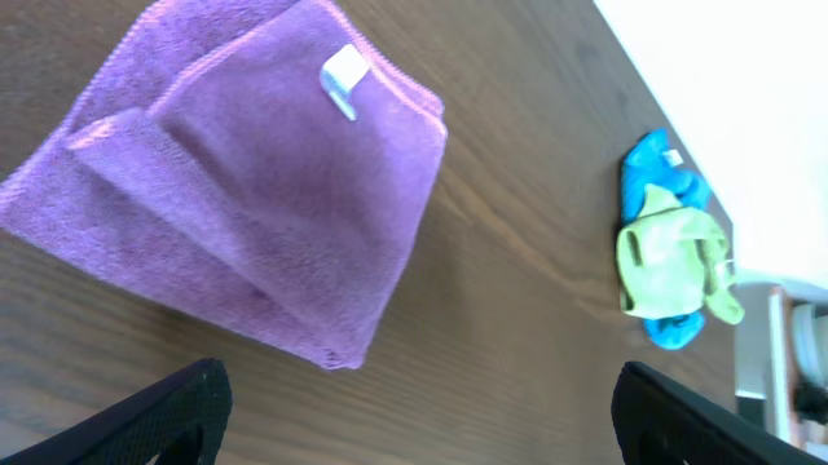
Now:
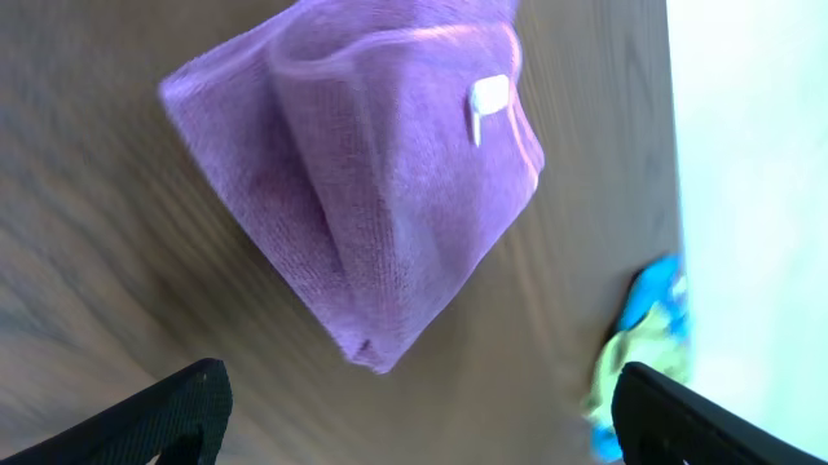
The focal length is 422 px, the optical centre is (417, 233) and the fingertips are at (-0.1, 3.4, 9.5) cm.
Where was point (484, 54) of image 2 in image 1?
[309, 35]
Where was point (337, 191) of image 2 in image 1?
[194, 228]
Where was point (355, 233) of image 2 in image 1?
[237, 257]
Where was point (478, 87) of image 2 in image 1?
[327, 67]
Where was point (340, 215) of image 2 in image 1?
[214, 247]
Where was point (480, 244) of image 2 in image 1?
[408, 208]
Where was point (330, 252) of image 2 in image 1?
[242, 282]
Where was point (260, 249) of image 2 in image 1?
[173, 308]
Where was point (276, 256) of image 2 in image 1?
[189, 308]
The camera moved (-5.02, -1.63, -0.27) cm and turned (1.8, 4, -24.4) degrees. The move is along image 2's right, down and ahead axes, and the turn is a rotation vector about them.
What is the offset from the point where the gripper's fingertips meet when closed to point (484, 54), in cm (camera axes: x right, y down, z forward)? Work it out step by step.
Same point in image 1: (309, 35)
Lens distortion: small
With the camera's turn undone = (309, 35) rotated by (-1.8, -4, 24.4) degrees = (369, 15)
Parallax in x = 369 - 484 = -115 px
Pixels from centre = 369 - 417 = -48 px
Depth = (focal length * move right - pixels from centre * move ahead) / parallax = (422 * (-5.02) - (-48) * (-0.27)) / (-115) = (-2118.44 - 12.96) / (-115) = -2131.4 / (-115) = 18.5 cm
Right of the camera = (x - centre x) * depth / focal length = (484 - 417) * 18.5 / 422 = 2.9 cm
Down from the camera = (y - centre y) * depth / focal length = (54 - 233) * 18.5 / 422 = -7.8 cm
From the fingertips = (right, down, depth) - fingertips = (2.9, -7.8, 18.5) - (-0.1, 3.4, 9.5) = (3.0, -11.2, 9.0) cm
Between the fingers? no
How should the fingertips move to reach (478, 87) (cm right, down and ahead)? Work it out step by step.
Same point in image 1: (327, 67)
Lens distortion: small
With the camera's turn undone = (327, 67) rotated by (-1.8, -4, 24.4) degrees = (372, 52)
Parallax in x = 372 - 478 = -106 px
Pixels from centre = 372 - 417 = -45 px
Depth = (focal length * move right - pixels from centre * move ahead) / parallax = (422 * (-5.02) - (-45) * (-0.27)) / (-106) = (-2118.44 - 12.15) / (-106) = -2130.59 / (-106) = 20.1 cm
Right of the camera = (x - centre x) * depth / focal length = (478 - 417) * 20.1 / 422 = 2.9 cm
Down from the camera = (y - centre y) * depth / focal length = (87 - 233) * 20.1 / 422 = -7.0 cm
From the fingertips = (right, down, depth) - fingertips = (2.9, -7.0, 20.1) - (-0.1, 3.4, 9.5) = (3.0, -10.4, 10.6) cm
Between the fingers? no
